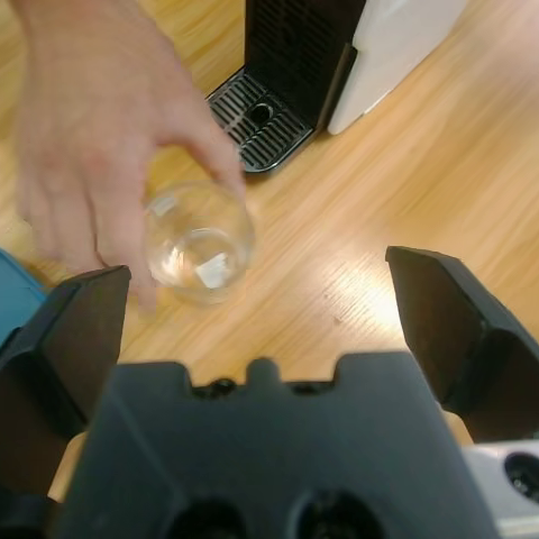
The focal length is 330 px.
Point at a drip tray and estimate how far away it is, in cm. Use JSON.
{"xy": [266, 129], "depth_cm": 28.1}
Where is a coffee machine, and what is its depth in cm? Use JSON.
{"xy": [325, 58], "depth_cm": 22.2}
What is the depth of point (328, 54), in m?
0.22
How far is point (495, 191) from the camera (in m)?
0.31
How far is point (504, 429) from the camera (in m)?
0.07
